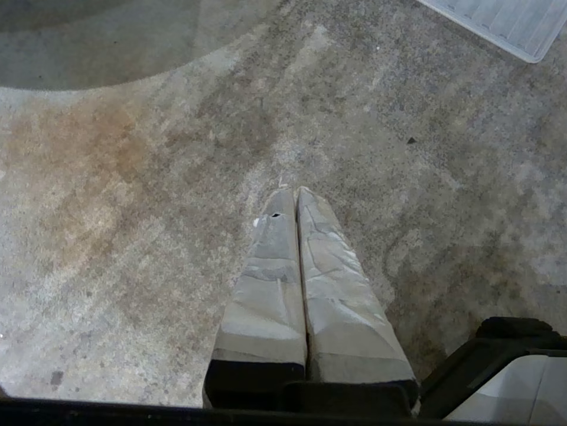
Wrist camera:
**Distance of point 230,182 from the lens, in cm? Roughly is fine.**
Roughly 63 centimetres.

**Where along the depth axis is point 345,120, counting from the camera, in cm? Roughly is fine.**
Roughly 65 centimetres.

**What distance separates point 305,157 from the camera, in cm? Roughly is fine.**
Roughly 64 centimetres.

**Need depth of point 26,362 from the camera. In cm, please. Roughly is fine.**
Roughly 58 centimetres.

